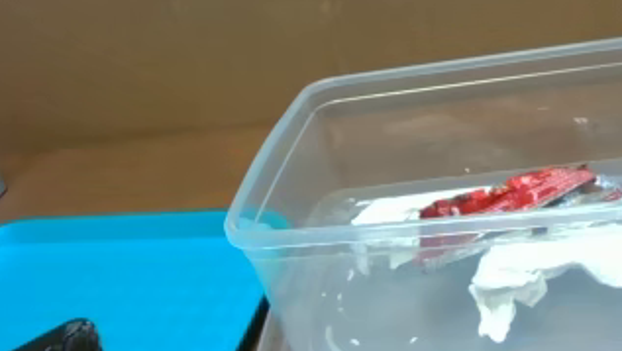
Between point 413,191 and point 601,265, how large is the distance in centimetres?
21.4

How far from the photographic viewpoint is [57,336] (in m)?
0.09

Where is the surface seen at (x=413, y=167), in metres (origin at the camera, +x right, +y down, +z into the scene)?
(0.076, -0.006, 0.463)

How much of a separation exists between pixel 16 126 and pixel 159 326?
0.44 meters

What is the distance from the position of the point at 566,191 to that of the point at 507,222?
0.13m

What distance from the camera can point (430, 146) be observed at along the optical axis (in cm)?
45.1

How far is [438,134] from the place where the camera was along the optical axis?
1.453ft

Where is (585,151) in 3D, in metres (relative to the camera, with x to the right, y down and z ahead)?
(0.195, -0.016, 0.429)

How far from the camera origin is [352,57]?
0.62 meters

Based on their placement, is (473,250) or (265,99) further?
(265,99)

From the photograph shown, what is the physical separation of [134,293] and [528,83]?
0.997ft

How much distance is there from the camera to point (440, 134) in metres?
0.44

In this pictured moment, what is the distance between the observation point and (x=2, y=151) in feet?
2.60

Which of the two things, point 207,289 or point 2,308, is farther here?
point 2,308

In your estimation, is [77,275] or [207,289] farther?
[77,275]

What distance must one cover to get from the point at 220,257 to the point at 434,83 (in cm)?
19.6

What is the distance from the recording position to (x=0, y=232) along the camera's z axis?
0.57 meters

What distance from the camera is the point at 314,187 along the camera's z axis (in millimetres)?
429

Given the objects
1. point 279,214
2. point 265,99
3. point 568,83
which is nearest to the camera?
point 279,214

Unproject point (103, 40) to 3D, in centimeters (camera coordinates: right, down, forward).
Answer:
(-20.9, -14.0, 67.9)

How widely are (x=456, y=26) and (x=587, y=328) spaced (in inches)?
14.12

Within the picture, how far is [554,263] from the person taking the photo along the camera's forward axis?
10.55 inches

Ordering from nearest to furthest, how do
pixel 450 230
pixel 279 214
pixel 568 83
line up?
pixel 450 230
pixel 279 214
pixel 568 83
